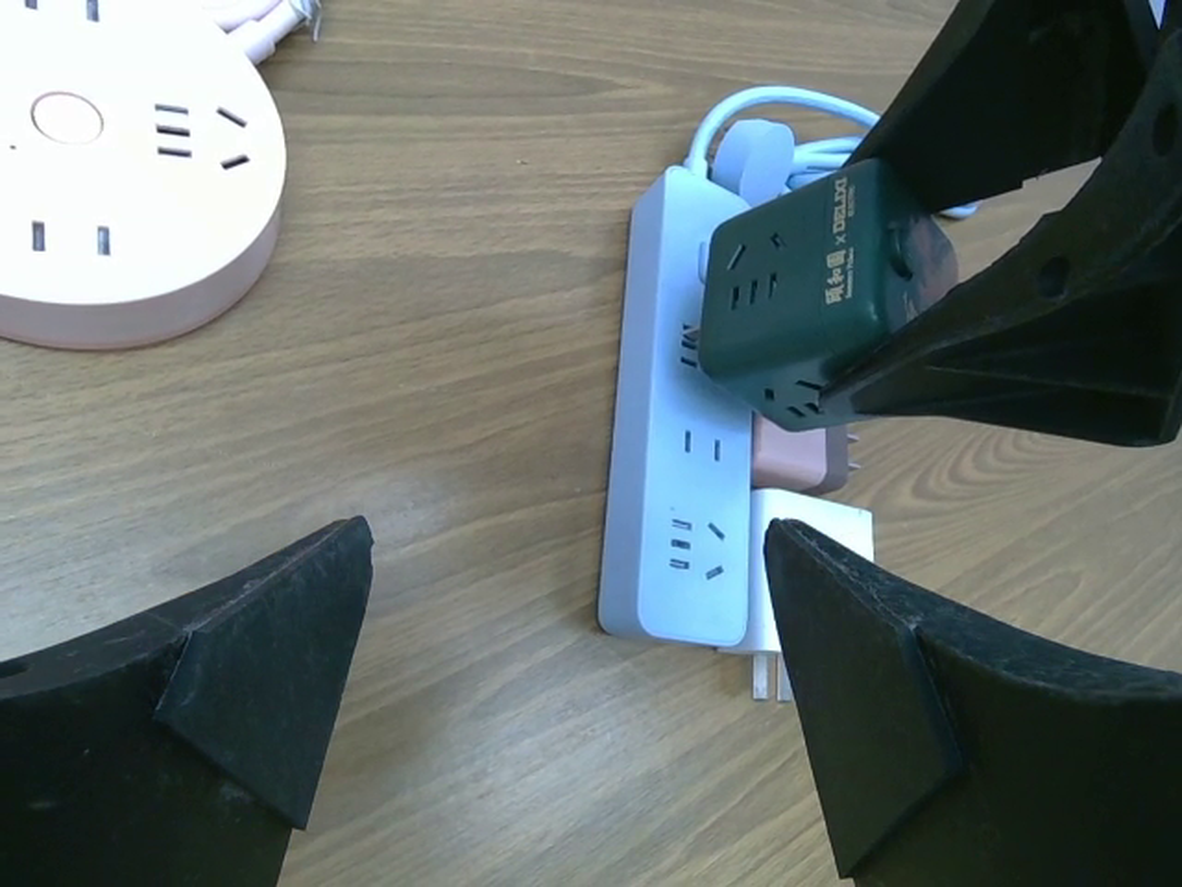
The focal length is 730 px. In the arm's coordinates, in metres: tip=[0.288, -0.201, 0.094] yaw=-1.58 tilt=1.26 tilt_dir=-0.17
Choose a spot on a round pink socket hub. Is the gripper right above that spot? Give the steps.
Round pink socket hub: at (111, 185)
Spot straight below the gripper: (452, 589)
Error right in the image ≈ -0.103 m
Error up in the image ≈ 0.087 m
Image right, in the arm's axes = (cos(yaw), sin(yaw)) = (cos(-1.58), sin(-1.58)) = (-0.009, -1.000)
Image up, in the arm's axes = (-sin(yaw), cos(yaw)) = (1.000, -0.009)
Move = error right × image right + error up × image up = -0.103 × (-0.009, -1.000) + 0.087 × (1.000, -0.009) = (0.088, 0.102) m
New position = tip + move = (0.288, -0.201) + (0.088, 0.102) = (0.376, -0.099) m
Distance to move = √(0.088² + 0.102²) = 0.135 m
Lined up (within 0.02 m)? 0.135 ≥ 0.02, so no
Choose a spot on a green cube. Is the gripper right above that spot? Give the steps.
Green cube: at (822, 298)
Spot straight below the gripper: (452, 589)
Error right in the image ≈ 0.064 m
Error up in the image ≈ 0.065 m
Image right, in the arm's axes = (cos(yaw), sin(yaw)) = (cos(-1.58), sin(-1.58)) = (-0.009, -1.000)
Image up, in the arm's axes = (-sin(yaw), cos(yaw)) = (1.000, -0.009)
Move = error right × image right + error up × image up = 0.064 × (-0.009, -1.000) + 0.065 × (1.000, -0.009) = (0.064, -0.065) m
New position = tip + move = (0.288, -0.201) + (0.064, -0.065) = (0.352, -0.266) m
Distance to move = √(0.064² + (-0.065)²) = 0.091 m
Lined up (within 0.02 m)? 0.091 ≥ 0.02, so no
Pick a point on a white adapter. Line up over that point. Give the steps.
White adapter: at (837, 520)
Spot straight below the gripper: (452, 589)
Error right in the image ≈ 0.132 m
Error up in the image ≈ 0.029 m
Image right, in the arm's axes = (cos(yaw), sin(yaw)) = (cos(-1.58), sin(-1.58)) = (-0.009, -1.000)
Image up, in the arm's axes = (-sin(yaw), cos(yaw)) = (1.000, -0.009)
Move = error right × image right + error up × image up = 0.132 × (-0.009, -1.000) + 0.029 × (1.000, -0.009) = (0.028, -0.132) m
New position = tip + move = (0.288, -0.201) + (0.028, -0.132) = (0.316, -0.333) m
Distance to move = √(0.028² + (-0.132)²) = 0.135 m
Lined up before the move (within 0.02 m)? 0.135 ≥ 0.02, so no
